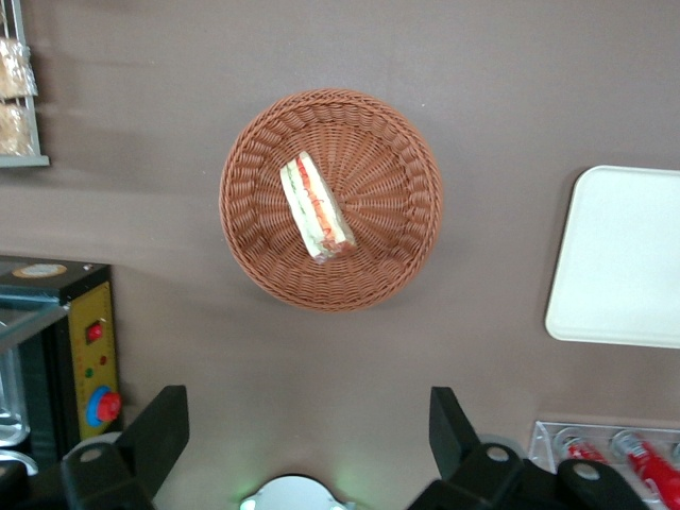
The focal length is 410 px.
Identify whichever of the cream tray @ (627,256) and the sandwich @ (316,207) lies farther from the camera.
The cream tray.
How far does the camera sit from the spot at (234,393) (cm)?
68.1 centimetres.
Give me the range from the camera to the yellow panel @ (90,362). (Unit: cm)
58.8 centimetres.
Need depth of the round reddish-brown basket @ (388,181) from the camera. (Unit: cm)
57.4 centimetres.
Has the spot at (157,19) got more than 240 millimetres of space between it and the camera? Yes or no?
Yes.
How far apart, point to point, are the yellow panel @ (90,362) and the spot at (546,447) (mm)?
719 millimetres.
